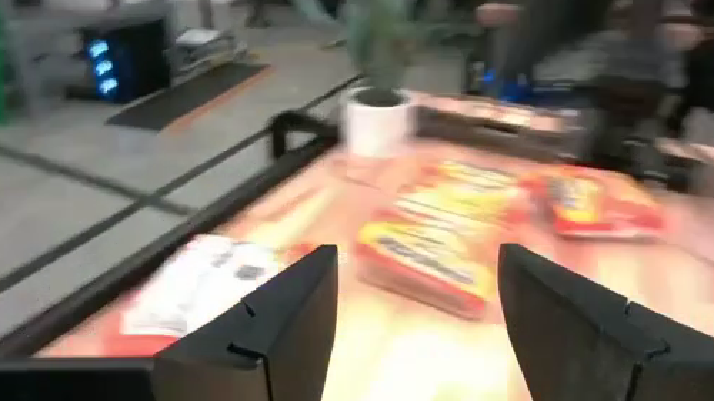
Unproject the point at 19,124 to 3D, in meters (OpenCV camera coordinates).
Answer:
(-2.133, -0.480, 2.960)

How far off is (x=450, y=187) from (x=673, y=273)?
0.236 m

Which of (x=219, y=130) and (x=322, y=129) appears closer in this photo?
(x=322, y=129)

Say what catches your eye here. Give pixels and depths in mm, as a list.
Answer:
- white-and-red packet [200,287]: 380 mm

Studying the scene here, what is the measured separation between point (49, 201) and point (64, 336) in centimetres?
213.5

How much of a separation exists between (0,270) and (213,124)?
1535 millimetres

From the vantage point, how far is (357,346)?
1.225ft

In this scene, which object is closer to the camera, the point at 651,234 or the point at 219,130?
the point at 651,234

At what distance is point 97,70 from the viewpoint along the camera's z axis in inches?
119.68

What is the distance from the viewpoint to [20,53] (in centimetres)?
266.9

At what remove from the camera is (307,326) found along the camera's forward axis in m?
0.077

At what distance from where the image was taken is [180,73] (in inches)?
144.57

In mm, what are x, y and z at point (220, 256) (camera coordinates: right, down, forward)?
(-125, 51, 432)

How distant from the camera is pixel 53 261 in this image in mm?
1783

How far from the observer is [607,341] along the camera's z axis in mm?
63

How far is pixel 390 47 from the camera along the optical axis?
22.16 inches

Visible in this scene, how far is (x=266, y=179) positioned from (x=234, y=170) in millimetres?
1956

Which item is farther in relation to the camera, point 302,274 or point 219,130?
point 219,130
